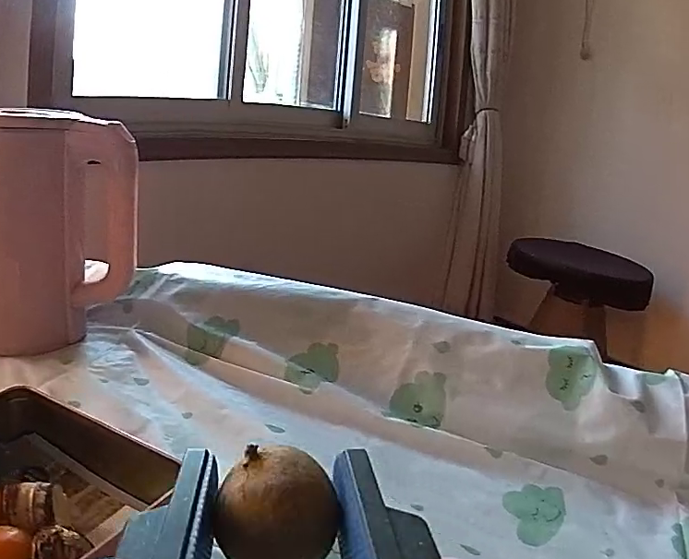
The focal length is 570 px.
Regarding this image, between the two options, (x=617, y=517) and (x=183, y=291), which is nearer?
(x=617, y=517)

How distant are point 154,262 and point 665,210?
6.652 feet

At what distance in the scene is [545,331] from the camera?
211.8cm

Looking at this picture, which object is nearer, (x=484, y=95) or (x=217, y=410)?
(x=217, y=410)

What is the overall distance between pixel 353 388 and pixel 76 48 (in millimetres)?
1151

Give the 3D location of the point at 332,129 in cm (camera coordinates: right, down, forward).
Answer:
(-3.1, -50.8, 187.8)

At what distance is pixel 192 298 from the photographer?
513 millimetres

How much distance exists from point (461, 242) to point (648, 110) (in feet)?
3.432

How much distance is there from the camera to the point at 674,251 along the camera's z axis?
213.7cm

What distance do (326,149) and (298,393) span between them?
57.11 inches

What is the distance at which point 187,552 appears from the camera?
0.083 metres

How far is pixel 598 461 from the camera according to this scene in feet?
1.232

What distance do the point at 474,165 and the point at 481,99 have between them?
0.287 meters

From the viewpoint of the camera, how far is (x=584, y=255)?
211.7 centimetres

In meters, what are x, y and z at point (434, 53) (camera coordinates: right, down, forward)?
(0.394, -0.941, 2.226)

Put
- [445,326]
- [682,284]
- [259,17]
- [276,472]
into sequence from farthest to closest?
1. [682,284]
2. [259,17]
3. [445,326]
4. [276,472]

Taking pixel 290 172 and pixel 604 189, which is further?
pixel 604 189

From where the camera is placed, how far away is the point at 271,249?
1716 millimetres

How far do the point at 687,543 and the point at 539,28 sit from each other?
2.545 m

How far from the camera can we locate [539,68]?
7.840 feet

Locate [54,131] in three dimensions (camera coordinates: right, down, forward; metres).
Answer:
(-0.236, -0.128, 0.416)

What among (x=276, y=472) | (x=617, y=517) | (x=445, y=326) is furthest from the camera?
(x=445, y=326)

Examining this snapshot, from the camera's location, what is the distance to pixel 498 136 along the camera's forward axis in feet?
7.646
